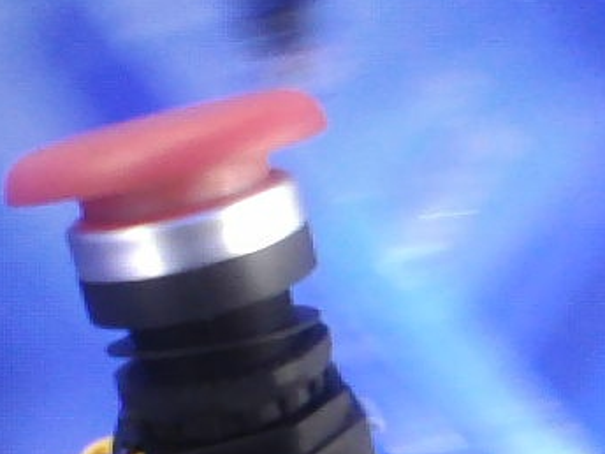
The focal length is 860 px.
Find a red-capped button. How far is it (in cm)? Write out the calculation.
Location: (171, 164)
Endpoints: (13, 203), (324, 126)
Apparent size = sqrt((324 - 13)^2 + (203 - 126)^2) = 320 px
Actual size: about 3.8 cm
Distance from the camera = focal length * actual size / apparent size = 860 * 3.8 / 320 = 10.2 cm
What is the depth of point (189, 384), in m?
0.103
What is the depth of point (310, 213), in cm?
20.9
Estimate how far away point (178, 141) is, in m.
0.095
